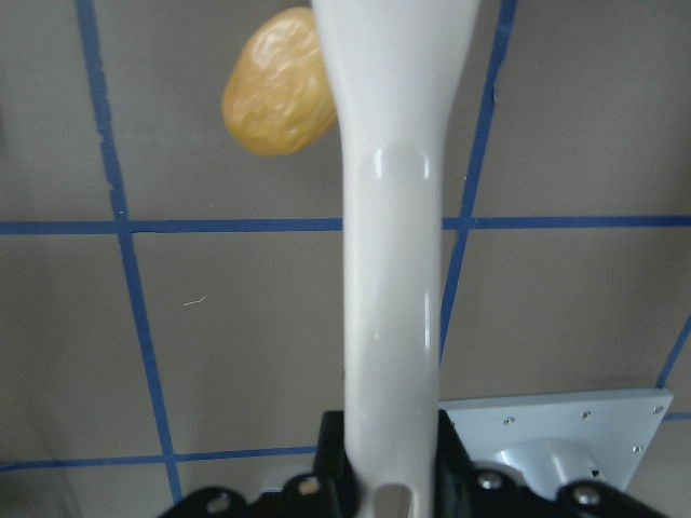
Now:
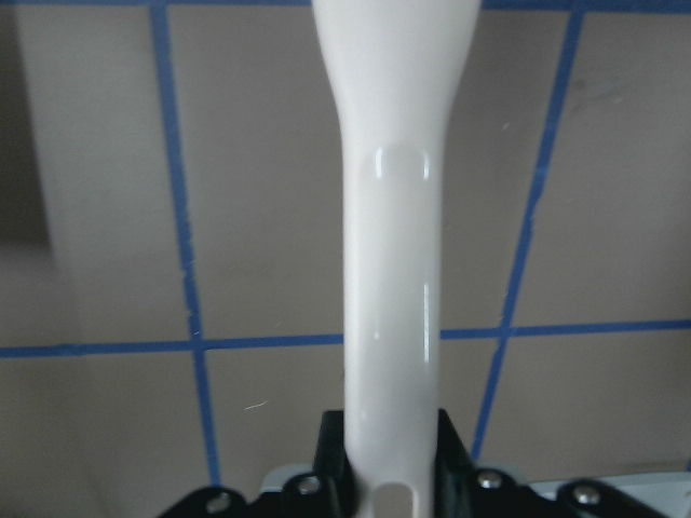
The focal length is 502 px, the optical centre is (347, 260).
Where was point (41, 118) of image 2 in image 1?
out of view
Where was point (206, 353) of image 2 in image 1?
[135, 237]
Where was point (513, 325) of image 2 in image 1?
[474, 215]
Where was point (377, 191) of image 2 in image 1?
moved
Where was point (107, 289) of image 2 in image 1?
[15, 155]
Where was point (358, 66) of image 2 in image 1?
moved
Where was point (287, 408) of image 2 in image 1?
[229, 306]
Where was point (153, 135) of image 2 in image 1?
out of view
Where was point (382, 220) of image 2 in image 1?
moved
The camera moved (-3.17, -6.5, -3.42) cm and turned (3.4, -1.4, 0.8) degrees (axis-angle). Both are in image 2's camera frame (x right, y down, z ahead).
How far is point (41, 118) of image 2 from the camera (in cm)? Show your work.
Same point in image 1: out of view, so can't triangulate
Depth by eye ≈ 29.9 cm
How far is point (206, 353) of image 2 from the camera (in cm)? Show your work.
Same point in image 1: (135, 237)
Lens distortion: small
Corrected for the turn = (135, 237) rotated by (-3.4, 1.4, -0.8) degrees = (149, 270)
Disparity in y = 270 - 353 = -83 px
Pixels from centre = 270 - 260 = 10 px
Depth = (focal length · move down - pixels from centre · move ahead) / disparity = (502 · (-6.5) - 10 · (-3.42)) / (-83) = (-3263 - (-34.2)) / (-83) = -3228.8 / (-83) = 38.9 cm
